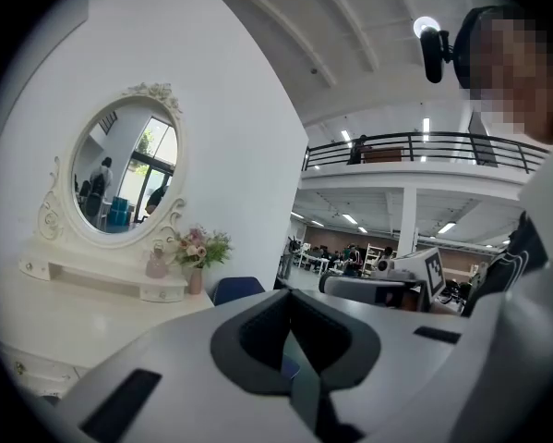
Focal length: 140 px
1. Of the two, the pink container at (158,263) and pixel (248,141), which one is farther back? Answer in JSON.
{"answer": "pixel (248,141)"}
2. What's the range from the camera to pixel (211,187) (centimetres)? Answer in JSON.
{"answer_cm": 64.3}
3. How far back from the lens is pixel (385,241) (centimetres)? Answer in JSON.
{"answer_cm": 499.2}
